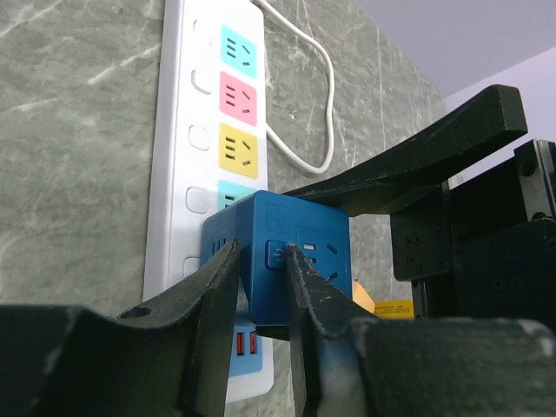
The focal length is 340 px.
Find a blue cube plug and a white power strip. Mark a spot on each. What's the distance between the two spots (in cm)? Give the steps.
Blue cube plug: at (267, 221), depth ≈ 15.0 cm
White power strip: at (209, 152), depth ≈ 21.8 cm
Difference in the image plane ≈ 5.7 cm
Depth difference = 21.8 − 15.0 = 6.8 cm
Distance = √(difference in the image plane² + depth difference²) = √(5.7² + 6.8²) = 8.9 cm
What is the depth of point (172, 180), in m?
0.20
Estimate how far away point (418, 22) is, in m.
0.62
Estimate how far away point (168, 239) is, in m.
0.19
